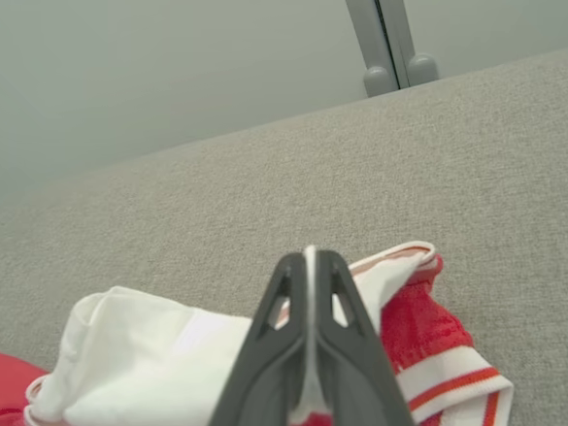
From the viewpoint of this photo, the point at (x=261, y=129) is 42.7cm away.
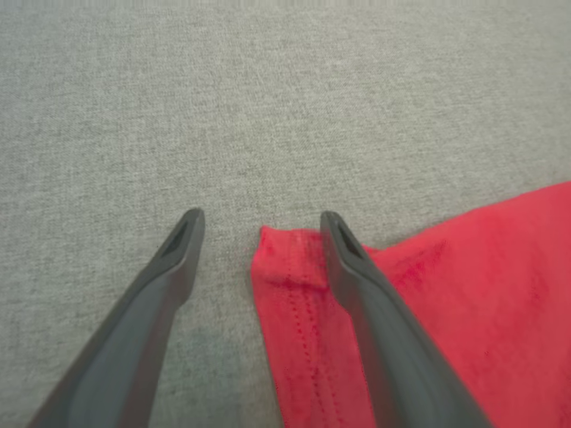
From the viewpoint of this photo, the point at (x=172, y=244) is 8.5cm away.
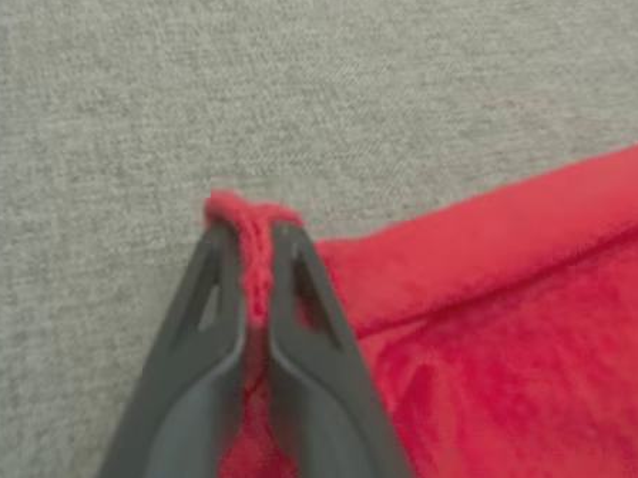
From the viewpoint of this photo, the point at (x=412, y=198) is 12.9cm away.
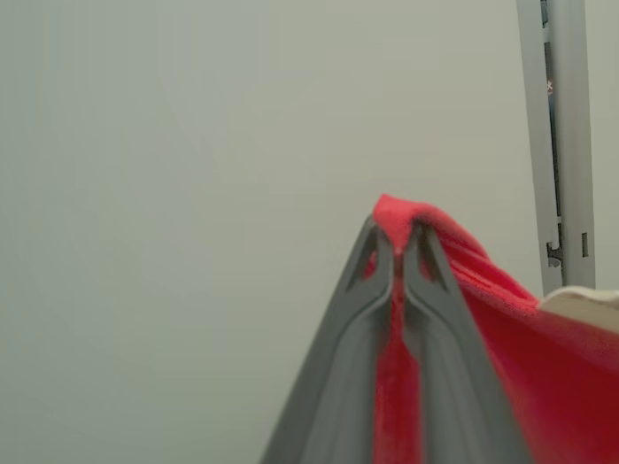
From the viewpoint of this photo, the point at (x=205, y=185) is 47.2cm away.
